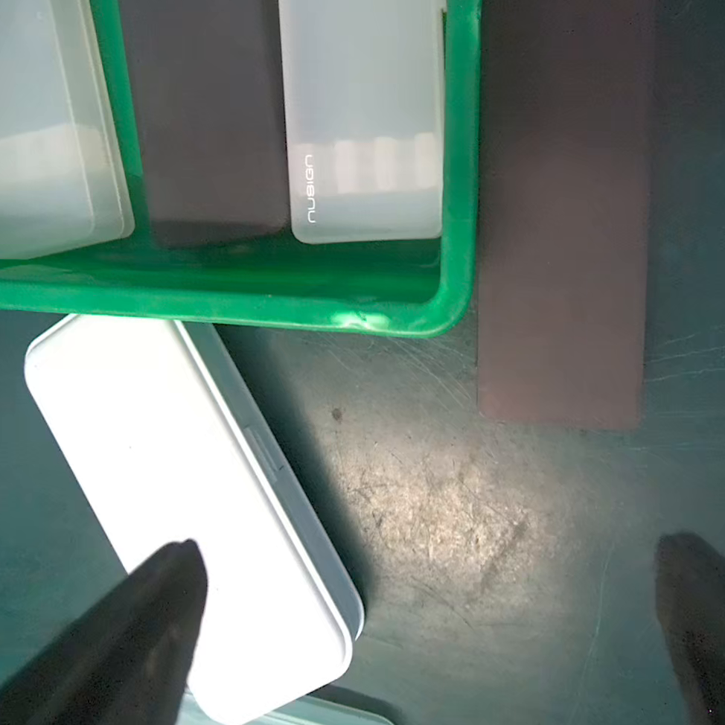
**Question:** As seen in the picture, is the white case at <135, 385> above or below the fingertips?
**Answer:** above

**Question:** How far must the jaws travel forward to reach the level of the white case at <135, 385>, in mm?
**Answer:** approximately 131 millimetres

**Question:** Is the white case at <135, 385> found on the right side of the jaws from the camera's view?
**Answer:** no

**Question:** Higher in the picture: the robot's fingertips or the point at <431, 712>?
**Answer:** the robot's fingertips

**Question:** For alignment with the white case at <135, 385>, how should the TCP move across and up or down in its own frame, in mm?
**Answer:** left 137 millimetres, then down 53 millimetres

